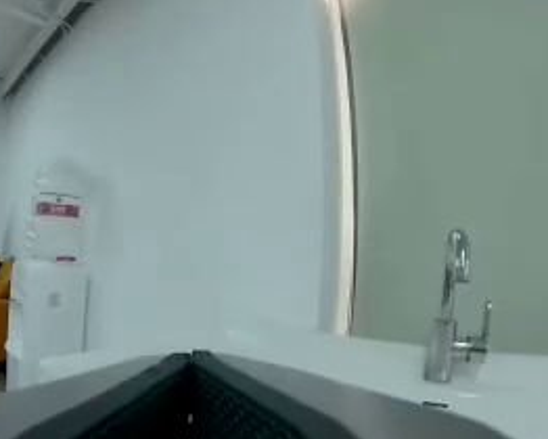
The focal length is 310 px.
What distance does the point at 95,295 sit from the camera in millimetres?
1223

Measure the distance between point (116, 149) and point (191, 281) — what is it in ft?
2.481

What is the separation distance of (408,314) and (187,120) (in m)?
0.901

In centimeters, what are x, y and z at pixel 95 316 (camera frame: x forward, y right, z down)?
(120.7, -75.9, 44.4)

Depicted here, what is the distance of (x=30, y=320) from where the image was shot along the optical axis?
1013 mm

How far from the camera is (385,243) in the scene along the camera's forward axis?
840 mm

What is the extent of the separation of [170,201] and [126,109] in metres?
0.589

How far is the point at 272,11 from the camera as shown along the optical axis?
89.6 cm

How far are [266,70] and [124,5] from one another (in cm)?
128.1

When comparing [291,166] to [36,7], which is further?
[36,7]

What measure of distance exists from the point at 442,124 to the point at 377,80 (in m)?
0.226

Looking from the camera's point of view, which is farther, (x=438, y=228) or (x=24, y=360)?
(x=24, y=360)

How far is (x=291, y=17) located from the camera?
2.811 feet

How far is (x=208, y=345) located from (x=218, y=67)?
88.7cm

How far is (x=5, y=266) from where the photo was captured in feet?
5.753

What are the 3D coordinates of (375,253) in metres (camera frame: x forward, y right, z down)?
(0.852, 0.268, 0.091)

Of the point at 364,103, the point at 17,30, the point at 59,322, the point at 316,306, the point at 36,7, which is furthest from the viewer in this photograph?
the point at 17,30

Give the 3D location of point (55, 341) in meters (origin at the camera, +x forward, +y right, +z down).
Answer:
(1.095, -0.898, 0.549)

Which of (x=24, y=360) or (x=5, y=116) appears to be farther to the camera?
(x=5, y=116)

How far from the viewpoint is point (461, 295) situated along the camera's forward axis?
735 millimetres

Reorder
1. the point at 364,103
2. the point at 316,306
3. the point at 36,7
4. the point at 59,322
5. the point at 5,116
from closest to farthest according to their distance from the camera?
1. the point at 316,306
2. the point at 364,103
3. the point at 59,322
4. the point at 36,7
5. the point at 5,116

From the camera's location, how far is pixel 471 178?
74.5 centimetres

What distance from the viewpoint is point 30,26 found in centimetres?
202.7
